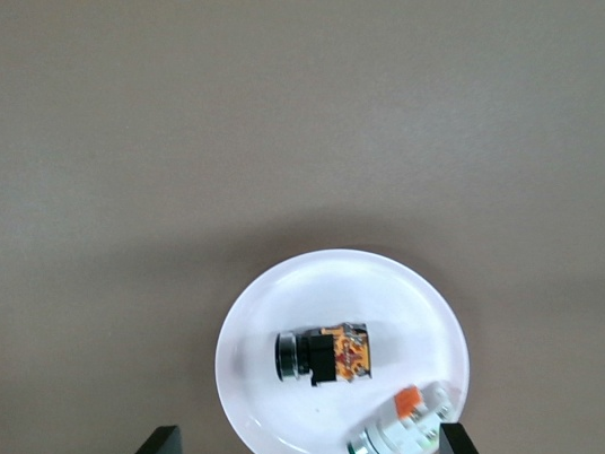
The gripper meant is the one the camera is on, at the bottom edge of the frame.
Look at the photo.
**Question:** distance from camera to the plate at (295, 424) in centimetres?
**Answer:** 34.4 cm.

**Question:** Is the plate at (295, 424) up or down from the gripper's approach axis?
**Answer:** Down.

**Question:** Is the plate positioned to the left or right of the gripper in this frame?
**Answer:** Left.

